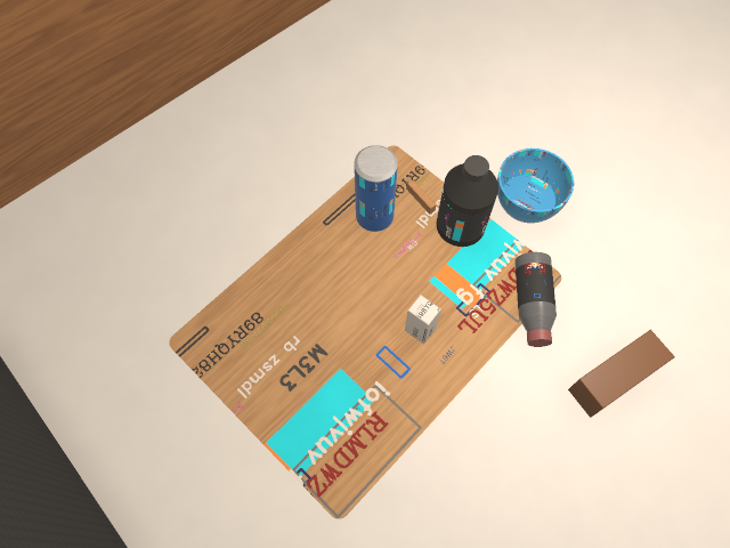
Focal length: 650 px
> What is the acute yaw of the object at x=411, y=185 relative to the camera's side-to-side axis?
~53 degrees.
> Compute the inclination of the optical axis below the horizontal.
~65 degrees.
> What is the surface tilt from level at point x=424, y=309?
~0 degrees.
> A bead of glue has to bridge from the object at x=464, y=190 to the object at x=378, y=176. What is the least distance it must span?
~5.9 cm.
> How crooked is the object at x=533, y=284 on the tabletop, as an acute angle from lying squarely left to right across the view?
~88 degrees.
